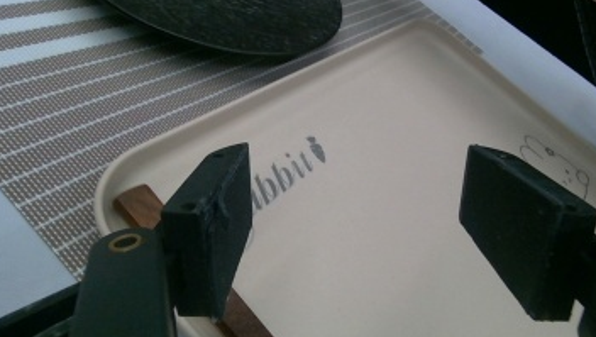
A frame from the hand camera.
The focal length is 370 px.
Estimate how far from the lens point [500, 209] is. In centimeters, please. Depth: 9.0 centimeters.
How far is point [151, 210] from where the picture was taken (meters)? About 0.161 meters from the camera.
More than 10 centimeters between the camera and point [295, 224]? yep
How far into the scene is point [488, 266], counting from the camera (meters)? Point [488, 266] sits about 0.224 meters away.
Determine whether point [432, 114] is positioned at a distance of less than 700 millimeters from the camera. yep
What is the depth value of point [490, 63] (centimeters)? I'd say 40.8 centimeters.
